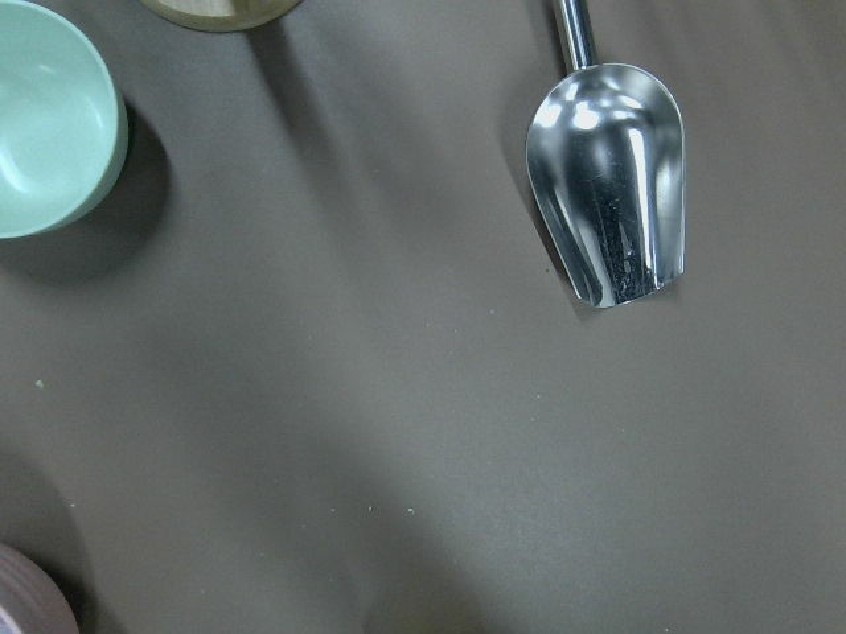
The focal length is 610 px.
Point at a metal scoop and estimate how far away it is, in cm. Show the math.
Position in the image: (606, 132)
Endpoints: (526, 153), (684, 153)
Size in the image = 684 - 526 = 158 px
Physical size ≈ 9.5 cm
Distance = focal length * physical size / size in the image = 610 * 9.5 / 158 = 36.7 cm
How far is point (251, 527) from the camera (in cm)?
40.1
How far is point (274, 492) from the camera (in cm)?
40.1
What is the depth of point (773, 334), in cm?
40.6
